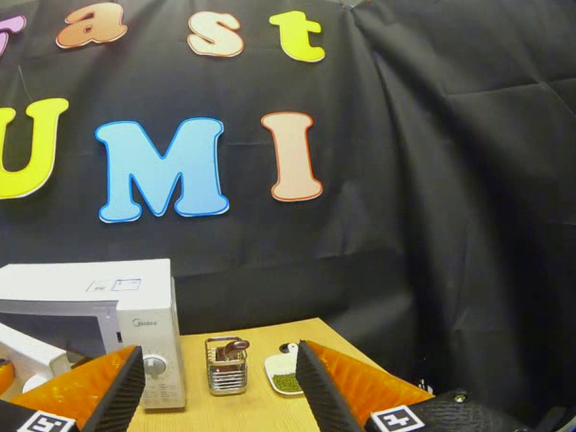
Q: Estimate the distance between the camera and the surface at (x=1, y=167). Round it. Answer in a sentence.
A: I'd estimate 53 cm.
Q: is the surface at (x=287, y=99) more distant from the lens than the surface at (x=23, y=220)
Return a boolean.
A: True
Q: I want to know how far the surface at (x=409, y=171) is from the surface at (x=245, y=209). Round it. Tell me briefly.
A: ~56 cm
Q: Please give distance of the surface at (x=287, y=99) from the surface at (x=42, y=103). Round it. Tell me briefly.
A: ~73 cm
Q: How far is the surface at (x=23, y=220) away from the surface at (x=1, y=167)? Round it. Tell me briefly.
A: Looks like 19 cm.
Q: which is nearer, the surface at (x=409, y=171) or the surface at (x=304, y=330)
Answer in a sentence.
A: That would be the surface at (x=304, y=330).
